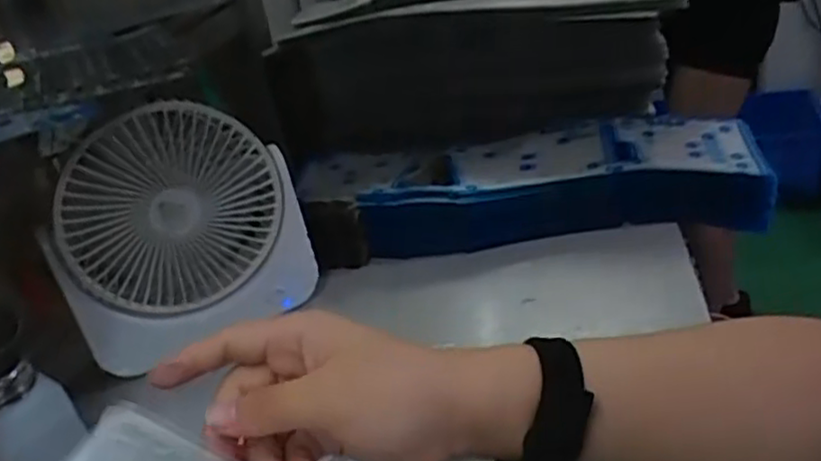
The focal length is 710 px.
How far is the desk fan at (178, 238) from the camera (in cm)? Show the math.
Edge pixels: (54, 277), (289, 174)
Physical size ≈ 20.0 cm
Size in the image = √((289 - 54)² + (277 - 174)²) = 257 px
Distance = focal length × physical size / size in the image = 710 × 20.0 / 257 = 55.3 cm
